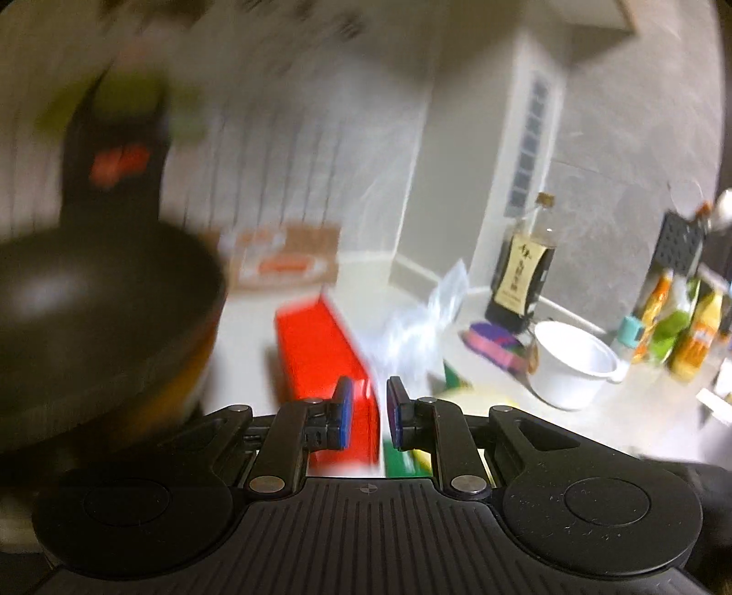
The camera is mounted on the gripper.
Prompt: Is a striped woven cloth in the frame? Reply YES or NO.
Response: NO.

